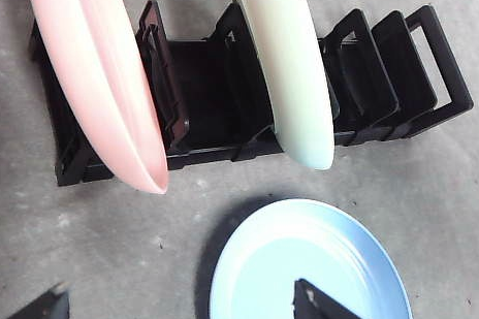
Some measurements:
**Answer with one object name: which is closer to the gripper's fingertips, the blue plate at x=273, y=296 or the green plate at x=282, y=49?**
The green plate

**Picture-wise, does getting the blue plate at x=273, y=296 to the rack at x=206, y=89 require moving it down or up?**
Up

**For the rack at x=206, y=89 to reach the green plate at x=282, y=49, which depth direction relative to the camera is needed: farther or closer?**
Closer

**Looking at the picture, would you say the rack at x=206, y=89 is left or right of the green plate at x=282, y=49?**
Left

